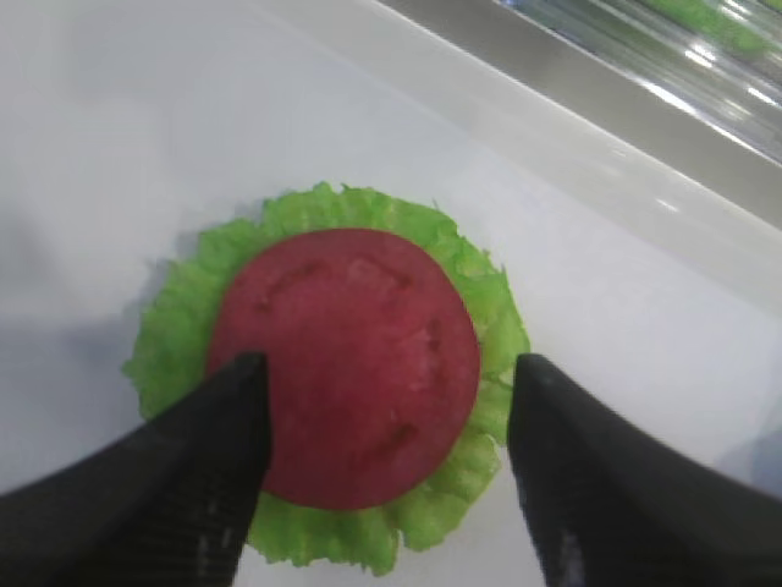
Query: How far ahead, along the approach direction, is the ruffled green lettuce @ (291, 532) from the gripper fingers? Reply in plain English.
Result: Moving straight along its axis, the tool tip reaches the level of the ruffled green lettuce @ (291, 532) after 3.7 cm.
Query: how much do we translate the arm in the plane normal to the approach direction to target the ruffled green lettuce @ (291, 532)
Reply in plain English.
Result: Lining up the fingers on the ruffled green lettuce @ (291, 532) means moving them 3.1 cm to the left and 7.3 cm down.
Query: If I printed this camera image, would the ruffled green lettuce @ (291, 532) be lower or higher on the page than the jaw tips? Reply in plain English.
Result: In the camera image, the ruffled green lettuce @ (291, 532) appears lower than the jaw tips.
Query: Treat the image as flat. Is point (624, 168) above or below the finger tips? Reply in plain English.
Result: Point (624, 168) appears above the finger tips in the image.
